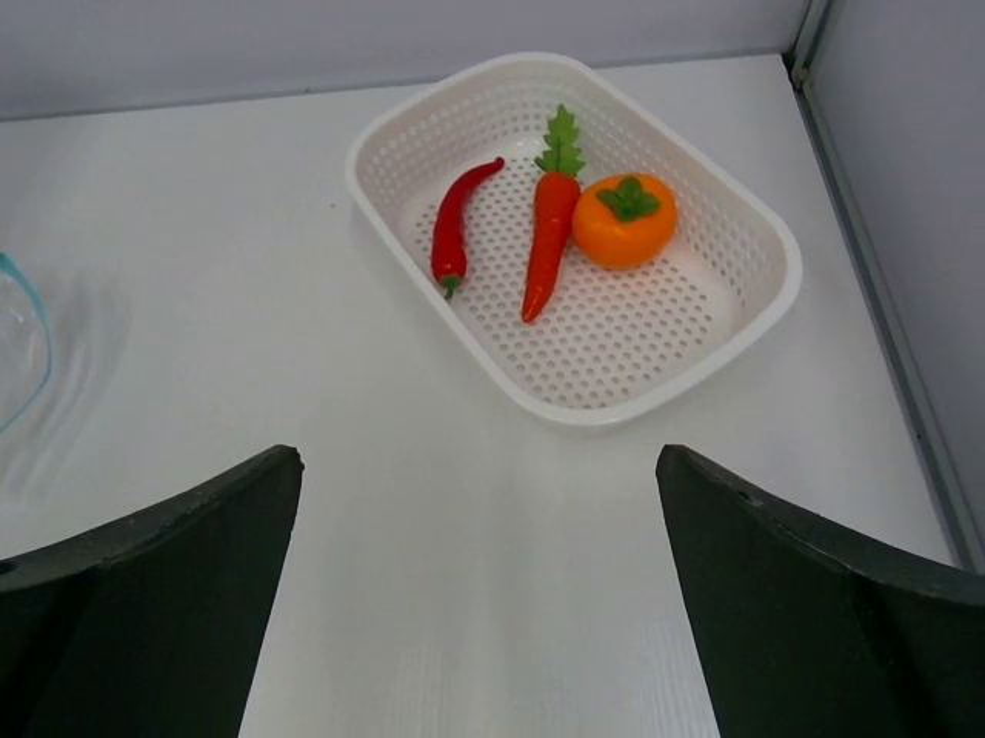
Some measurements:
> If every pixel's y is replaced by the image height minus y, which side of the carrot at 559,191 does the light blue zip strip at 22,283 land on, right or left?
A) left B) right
A) left
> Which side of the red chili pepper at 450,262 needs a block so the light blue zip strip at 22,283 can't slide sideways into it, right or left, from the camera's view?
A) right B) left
B) left
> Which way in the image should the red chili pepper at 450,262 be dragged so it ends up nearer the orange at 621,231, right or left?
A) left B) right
B) right
